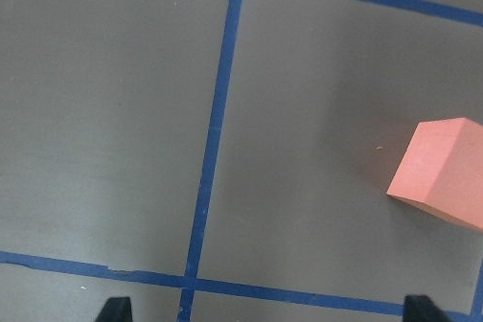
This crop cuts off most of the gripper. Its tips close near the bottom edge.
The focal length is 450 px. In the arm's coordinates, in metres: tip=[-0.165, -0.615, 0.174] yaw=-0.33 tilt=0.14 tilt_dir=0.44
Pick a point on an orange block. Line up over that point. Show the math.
Orange block: at (458, 173)
Spot straight below the gripper: (229, 222)
Gap right in the picture ≈ 0.149 m
Gap up in the picture ≈ 0.037 m
Picture right, in the arm's axes = (cos(yaw), sin(yaw)) = (cos(-0.33), sin(-0.33)) = (0.946, -0.324)
Picture up, in the arm's axes = (-sin(yaw), cos(yaw)) = (0.324, 0.946)
Move = gap right × picture right + gap up × picture up = 0.149 × (0.946, -0.324) + 0.037 × (0.324, 0.946) = (0.153, -0.013) m
New position = tip + move = (-0.165, -0.615) + (0.153, -0.013) = (-0.012, -0.628) m
Length of the move = √(0.153² + (-0.013)²) = 0.154 m
Lined up to begin with (within 0.02 m)? 0.154 ≥ 0.02, so no
